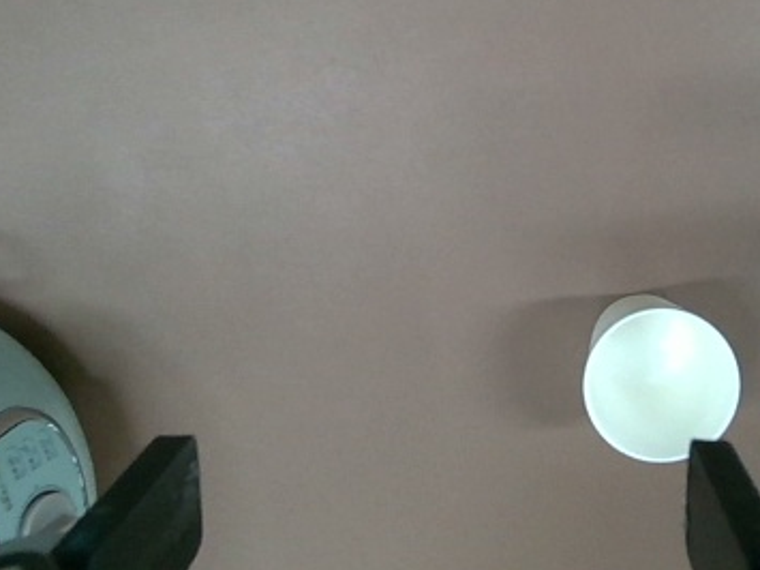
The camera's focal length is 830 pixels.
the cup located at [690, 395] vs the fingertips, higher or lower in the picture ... higher
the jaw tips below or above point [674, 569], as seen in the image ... above
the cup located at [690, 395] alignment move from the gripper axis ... 4.4 inches to the right, then 3.2 inches down
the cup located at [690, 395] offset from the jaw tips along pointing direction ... 10.5 inches
